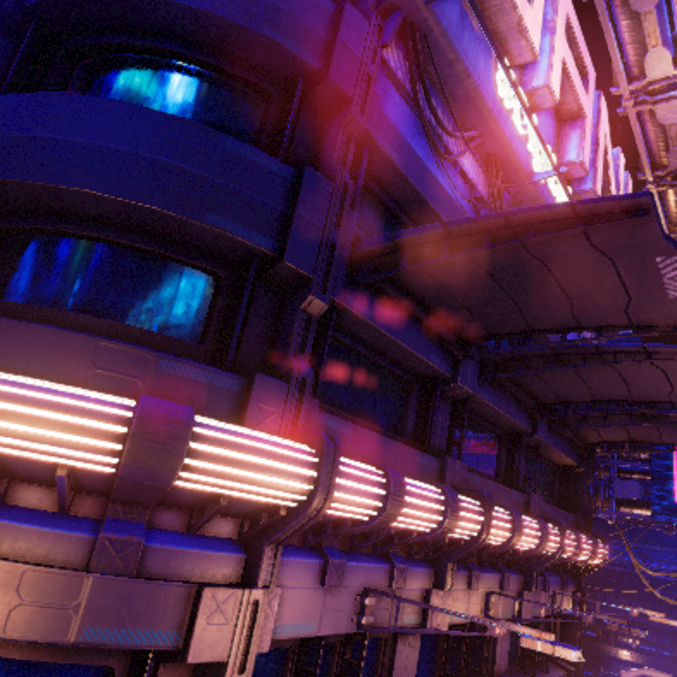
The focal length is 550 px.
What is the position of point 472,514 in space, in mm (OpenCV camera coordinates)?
(2451, 3189, 9846)

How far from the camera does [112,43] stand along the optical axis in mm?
8069

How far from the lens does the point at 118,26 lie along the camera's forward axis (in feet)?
26.2

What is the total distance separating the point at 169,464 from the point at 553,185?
11.9 meters

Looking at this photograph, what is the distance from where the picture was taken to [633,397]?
1316 cm

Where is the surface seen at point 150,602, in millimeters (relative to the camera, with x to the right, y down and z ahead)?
(-1951, 2761, 5810)

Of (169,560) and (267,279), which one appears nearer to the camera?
(169,560)

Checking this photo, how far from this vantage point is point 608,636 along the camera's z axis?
4046 cm

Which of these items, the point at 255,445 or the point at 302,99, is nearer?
the point at 255,445

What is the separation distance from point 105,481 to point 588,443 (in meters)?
16.8

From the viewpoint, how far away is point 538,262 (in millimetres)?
7935

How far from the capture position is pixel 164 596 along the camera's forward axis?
19.3 feet

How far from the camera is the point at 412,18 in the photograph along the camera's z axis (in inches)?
360

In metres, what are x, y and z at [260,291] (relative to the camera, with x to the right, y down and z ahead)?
(-1.04, -0.63, 7.57)

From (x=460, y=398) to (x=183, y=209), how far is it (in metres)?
7.71

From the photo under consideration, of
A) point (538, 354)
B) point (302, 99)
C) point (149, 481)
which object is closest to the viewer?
point (149, 481)

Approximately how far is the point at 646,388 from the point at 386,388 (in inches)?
250

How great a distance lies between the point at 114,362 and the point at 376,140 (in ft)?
18.9

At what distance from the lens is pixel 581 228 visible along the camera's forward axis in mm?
6569

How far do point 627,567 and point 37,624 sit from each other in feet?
159

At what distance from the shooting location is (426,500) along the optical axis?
8.55 meters

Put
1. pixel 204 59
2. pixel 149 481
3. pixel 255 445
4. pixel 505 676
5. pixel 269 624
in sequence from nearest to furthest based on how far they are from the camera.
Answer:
1. pixel 149 481
2. pixel 255 445
3. pixel 269 624
4. pixel 204 59
5. pixel 505 676

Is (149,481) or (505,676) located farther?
(505,676)
